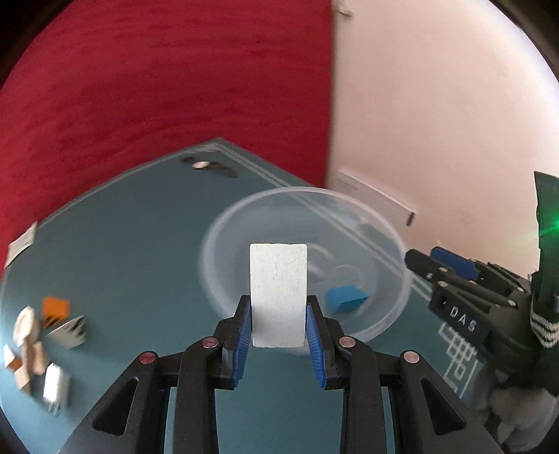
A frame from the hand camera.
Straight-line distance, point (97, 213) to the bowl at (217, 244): 324 mm.
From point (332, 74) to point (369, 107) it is 220 mm.
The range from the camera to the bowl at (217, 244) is 226 mm.
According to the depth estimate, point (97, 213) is 318 mm from the camera.
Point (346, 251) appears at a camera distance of 259 mm.
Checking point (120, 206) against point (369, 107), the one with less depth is point (120, 206).
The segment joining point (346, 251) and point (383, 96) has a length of 686 mm.
